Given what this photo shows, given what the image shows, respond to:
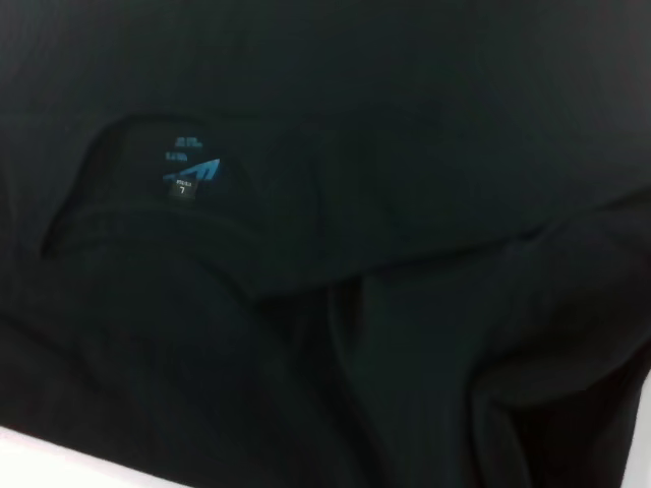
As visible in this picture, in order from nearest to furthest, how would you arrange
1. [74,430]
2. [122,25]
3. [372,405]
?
[372,405] → [74,430] → [122,25]

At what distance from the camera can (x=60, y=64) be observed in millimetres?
455

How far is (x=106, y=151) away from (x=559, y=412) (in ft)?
1.003

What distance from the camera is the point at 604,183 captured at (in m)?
0.257

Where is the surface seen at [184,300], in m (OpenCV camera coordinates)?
(-0.076, 0.029, 0.319)

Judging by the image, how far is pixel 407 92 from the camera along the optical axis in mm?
319

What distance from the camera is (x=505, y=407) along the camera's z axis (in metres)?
0.234

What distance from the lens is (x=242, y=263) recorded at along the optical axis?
1.033 feet

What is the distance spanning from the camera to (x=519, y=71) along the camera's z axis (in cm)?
29.7

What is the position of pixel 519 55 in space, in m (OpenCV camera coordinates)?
(0.091, -0.092, 0.300)

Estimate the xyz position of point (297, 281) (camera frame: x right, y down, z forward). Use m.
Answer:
(-0.017, 0.017, 0.297)

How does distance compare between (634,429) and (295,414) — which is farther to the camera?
(295,414)

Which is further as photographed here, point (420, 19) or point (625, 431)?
point (420, 19)

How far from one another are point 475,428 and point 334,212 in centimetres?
12.3

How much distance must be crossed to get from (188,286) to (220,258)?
22 millimetres

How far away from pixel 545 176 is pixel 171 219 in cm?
20.0

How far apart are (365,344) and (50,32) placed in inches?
14.81

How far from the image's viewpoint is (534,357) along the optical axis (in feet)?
0.783

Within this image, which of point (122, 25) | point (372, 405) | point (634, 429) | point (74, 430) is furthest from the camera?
point (122, 25)

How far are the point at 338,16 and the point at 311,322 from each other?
18.7cm

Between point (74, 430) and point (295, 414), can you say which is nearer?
point (295, 414)

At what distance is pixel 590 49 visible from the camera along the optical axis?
0.939 ft

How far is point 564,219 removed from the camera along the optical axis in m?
0.257
